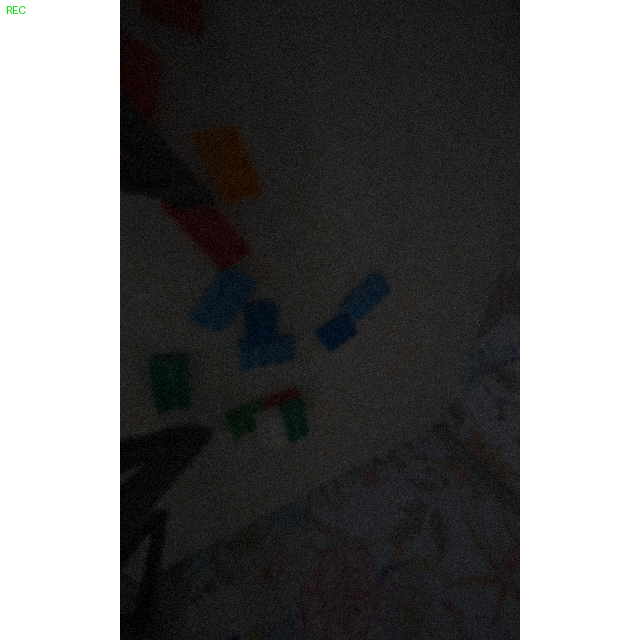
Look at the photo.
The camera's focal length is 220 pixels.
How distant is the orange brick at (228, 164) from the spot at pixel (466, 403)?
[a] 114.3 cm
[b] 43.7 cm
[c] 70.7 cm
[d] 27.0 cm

[c] 70.7 cm

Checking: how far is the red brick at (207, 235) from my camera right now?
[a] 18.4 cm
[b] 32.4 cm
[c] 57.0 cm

[a] 18.4 cm

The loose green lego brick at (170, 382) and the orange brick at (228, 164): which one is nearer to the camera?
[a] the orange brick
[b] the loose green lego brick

[a] the orange brick

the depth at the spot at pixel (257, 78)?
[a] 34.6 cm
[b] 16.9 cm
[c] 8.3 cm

[b] 16.9 cm

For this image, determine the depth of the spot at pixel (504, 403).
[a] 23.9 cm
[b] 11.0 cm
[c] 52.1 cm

[c] 52.1 cm

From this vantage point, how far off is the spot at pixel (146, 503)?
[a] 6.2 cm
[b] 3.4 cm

[a] 6.2 cm

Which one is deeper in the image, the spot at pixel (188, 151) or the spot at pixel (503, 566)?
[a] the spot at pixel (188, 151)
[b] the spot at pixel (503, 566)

[b] the spot at pixel (503, 566)

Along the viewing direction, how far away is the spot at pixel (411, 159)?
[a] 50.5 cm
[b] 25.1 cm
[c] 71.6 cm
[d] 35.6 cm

[b] 25.1 cm

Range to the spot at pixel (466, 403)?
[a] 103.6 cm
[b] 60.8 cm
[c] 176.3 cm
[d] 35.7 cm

[b] 60.8 cm

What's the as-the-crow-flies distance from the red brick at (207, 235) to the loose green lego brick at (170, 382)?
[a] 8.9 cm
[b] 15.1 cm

[b] 15.1 cm

